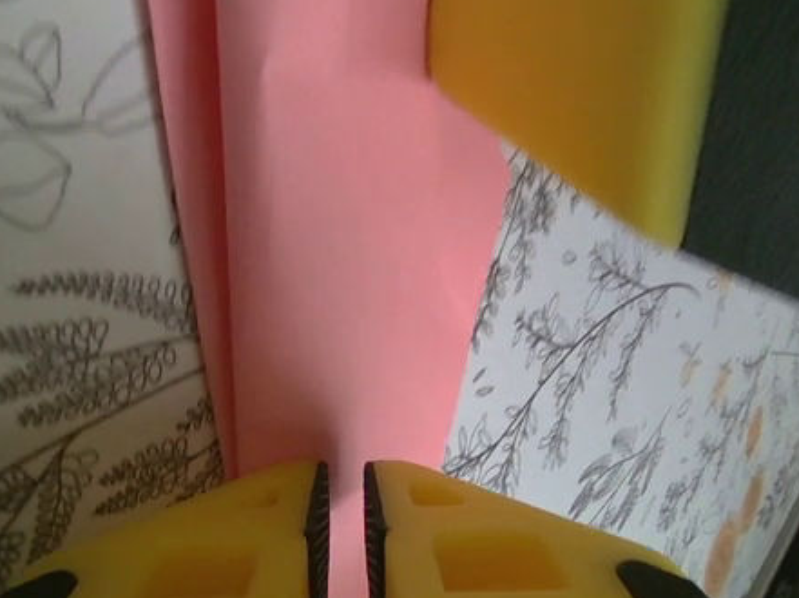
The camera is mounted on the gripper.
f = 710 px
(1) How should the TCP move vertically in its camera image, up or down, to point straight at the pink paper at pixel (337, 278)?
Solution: Up
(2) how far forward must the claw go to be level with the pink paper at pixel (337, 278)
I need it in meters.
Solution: 0.017 meters
